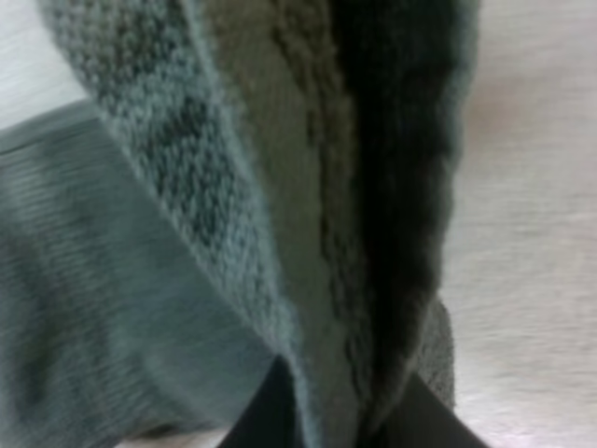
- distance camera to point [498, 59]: 0.175 m
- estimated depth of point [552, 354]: 0.200 m
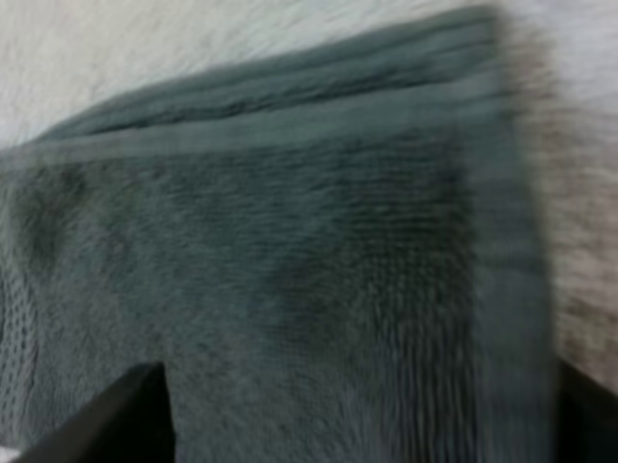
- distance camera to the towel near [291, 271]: 0.138 m
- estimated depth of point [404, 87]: 0.114 m
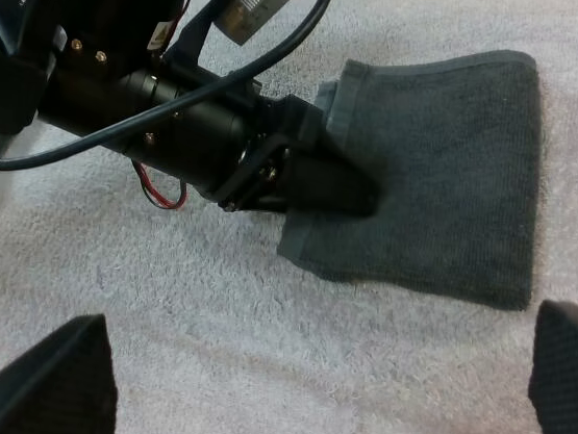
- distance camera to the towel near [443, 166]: 0.400 m
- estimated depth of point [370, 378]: 0.368 m
